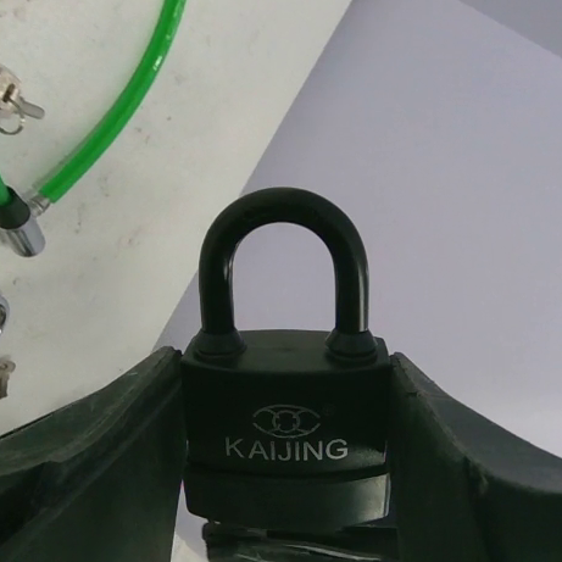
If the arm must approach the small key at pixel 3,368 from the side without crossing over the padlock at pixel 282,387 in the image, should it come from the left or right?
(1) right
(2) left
(2)
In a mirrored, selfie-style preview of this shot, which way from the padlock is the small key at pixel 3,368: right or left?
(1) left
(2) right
(2)
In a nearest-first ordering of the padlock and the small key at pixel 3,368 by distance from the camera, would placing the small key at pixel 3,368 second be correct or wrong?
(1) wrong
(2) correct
(2)
